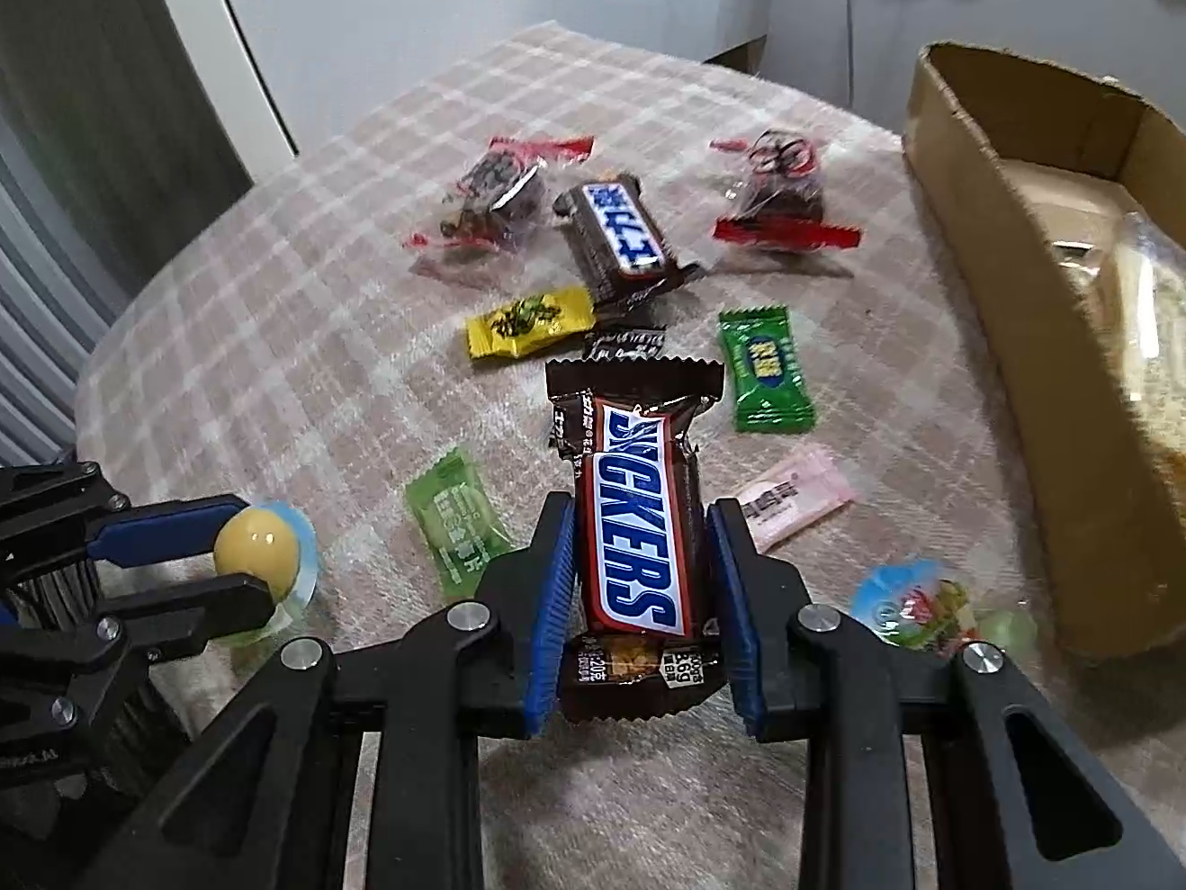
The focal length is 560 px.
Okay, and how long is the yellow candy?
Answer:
1.8 in
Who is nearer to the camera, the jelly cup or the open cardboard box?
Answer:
the jelly cup
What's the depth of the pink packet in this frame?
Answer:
5.8 in
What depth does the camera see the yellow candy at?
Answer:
7.5 in
